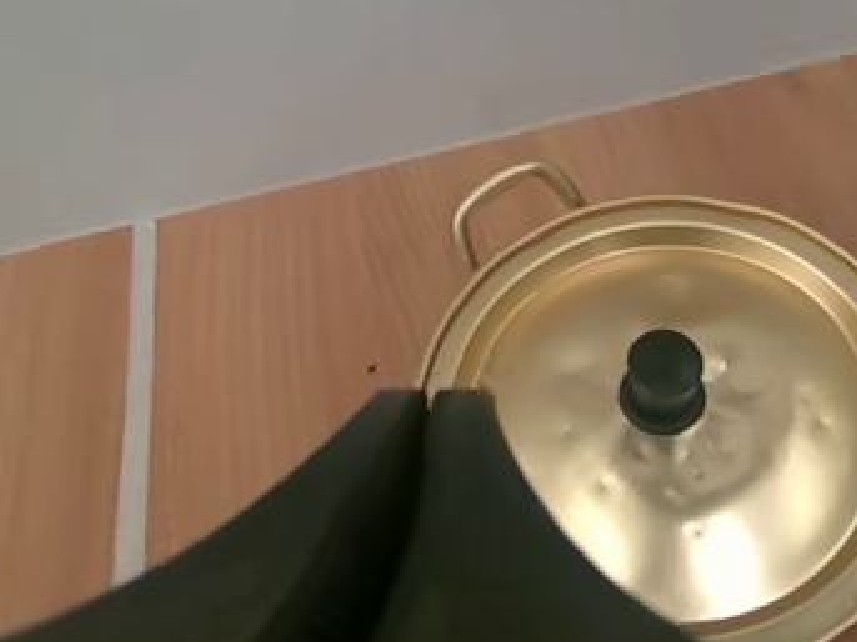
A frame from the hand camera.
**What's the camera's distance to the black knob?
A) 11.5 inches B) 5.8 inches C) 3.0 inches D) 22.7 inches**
A) 11.5 inches

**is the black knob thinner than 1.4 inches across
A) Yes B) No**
A) Yes

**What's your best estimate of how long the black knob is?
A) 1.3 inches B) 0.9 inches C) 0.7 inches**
A) 1.3 inches

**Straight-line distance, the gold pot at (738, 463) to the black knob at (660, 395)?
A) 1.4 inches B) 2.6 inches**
A) 1.4 inches

